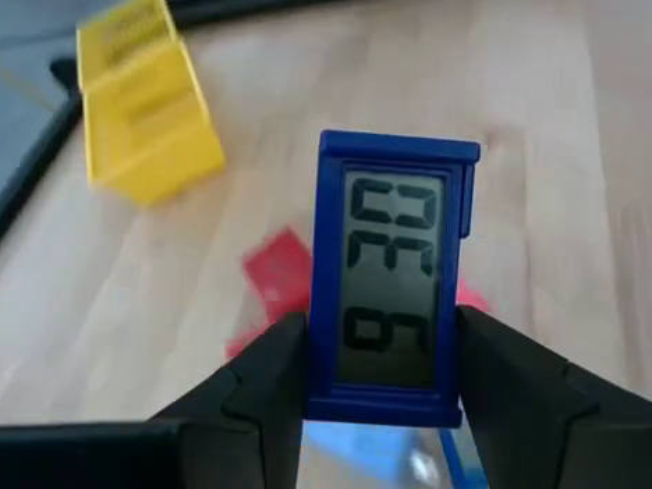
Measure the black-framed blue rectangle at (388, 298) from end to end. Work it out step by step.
Actual size ≈ 5.9 cm
Endpoints: (380, 423), (400, 136)
Size in the image = √((400 − 380)² + (423 − 136)²) = 288 px
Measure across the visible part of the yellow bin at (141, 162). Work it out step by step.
Actual size ≈ 11.9 cm
Endpoints: (84, 120), (196, 81)
Size in the image = √((196 − 84)² + (120 − 81)²) = 119 px
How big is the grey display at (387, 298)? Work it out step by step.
Actual size ≈ 4.5 cm
Endpoints: (383, 385), (395, 174)
Size in the image = √((395 − 383)² + (385 − 174)²) = 211 px
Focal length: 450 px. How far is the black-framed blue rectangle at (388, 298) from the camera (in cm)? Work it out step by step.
Depth = focal length × actual size ÷ size in the image = 450 × 5.9 ÷ 288 = 9.2 cm
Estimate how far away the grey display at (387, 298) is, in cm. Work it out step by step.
Depth = focal length × actual size ÷ size in the image = 450 × 4.5 ÷ 211 = 9.6 cm
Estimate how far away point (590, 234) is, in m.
0.273
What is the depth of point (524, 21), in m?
0.391
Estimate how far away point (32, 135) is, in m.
2.313
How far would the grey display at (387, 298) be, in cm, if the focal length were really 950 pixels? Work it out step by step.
Depth = focal length × actual size ÷ size in the image = 950 × 4.5 ÷ 211 = 20.3 cm
